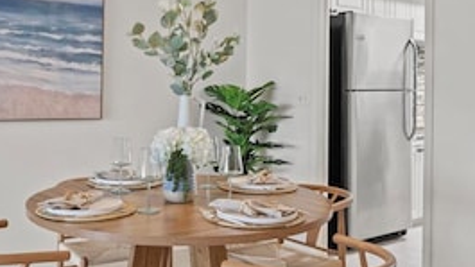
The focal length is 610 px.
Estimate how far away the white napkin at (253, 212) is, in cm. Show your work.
Edge pixels: (208, 208), (296, 219)
Actual span ≈ 30.6 cm
Apparent span = √((296 − 208)² + (219 − 208)²) = 89 px
Depth = focal length × actual span / apparent span = 610 × 30.6 / 89 = 209.7 cm
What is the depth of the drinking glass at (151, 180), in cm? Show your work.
Edge pixels: (152, 147), (149, 215)
Actual span ≈ 26.8 cm
Apparent span = √((152 − 149)² + (215 − 147)²) = 68 px
Depth = focal length × actual span / apparent span = 610 × 26.8 / 68 = 240.4 cm
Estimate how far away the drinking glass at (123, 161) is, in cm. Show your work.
Edge pixels: (122, 136), (122, 179)
Actual span ≈ 17.2 cm
Apparent span = 179 − 136 = 43 px
Depth = focal length × actual span / apparent span = 610 × 17.2 / 43 = 244.0 cm
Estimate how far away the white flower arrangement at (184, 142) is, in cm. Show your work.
Edge pixels: (151, 149), (213, 149)
Actual span ≈ 23.8 cm
Apparent span = 213 − 151 = 62 px
Depth = focal length × actual span / apparent span = 610 × 23.8 / 62 = 234.2 cm
